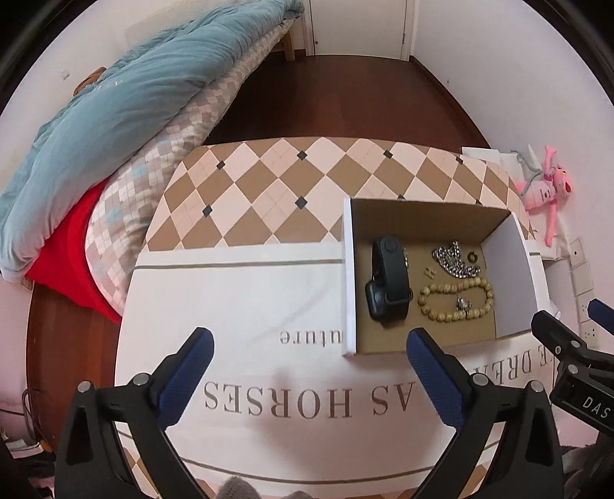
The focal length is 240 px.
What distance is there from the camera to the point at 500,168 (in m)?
0.282

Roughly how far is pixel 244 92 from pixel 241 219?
1528mm

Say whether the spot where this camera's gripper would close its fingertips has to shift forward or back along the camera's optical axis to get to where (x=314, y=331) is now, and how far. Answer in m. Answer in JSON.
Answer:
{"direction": "forward", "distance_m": 0.082}

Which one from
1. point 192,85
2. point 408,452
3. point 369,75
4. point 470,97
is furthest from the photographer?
point 369,75

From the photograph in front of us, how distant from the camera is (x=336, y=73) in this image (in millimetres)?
1312

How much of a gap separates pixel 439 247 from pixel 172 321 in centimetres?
30.4

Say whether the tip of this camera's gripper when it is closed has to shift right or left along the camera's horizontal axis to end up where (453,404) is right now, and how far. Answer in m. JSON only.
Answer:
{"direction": "right", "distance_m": 0.052}

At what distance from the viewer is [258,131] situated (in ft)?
3.381

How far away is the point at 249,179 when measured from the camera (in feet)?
0.961

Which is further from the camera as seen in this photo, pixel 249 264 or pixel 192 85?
pixel 192 85

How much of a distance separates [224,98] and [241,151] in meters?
0.313

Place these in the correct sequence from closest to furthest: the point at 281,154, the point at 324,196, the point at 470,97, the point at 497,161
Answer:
the point at 324,196 < the point at 281,154 < the point at 497,161 < the point at 470,97

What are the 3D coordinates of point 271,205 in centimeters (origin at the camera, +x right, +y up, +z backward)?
(-4.4, 6.5, -27.2)

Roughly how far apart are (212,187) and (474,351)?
377 millimetres

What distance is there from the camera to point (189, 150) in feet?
1.276

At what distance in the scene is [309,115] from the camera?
1.062 meters

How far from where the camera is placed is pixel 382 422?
0.171m

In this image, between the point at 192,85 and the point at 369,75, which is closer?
the point at 192,85

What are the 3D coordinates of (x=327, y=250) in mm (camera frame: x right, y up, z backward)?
(19, 11, -244)

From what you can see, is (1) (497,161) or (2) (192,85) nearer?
(2) (192,85)

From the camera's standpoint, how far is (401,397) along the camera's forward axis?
17.9 cm

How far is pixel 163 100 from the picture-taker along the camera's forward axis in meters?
0.301

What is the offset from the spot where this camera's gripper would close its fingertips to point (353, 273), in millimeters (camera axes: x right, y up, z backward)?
(30, 26, -26)

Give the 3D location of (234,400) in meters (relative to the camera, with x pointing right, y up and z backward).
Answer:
(-0.071, -0.133, -0.188)

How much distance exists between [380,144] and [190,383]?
35.1cm

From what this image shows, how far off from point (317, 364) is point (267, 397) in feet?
0.190

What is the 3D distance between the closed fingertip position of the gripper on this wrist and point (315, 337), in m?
0.087
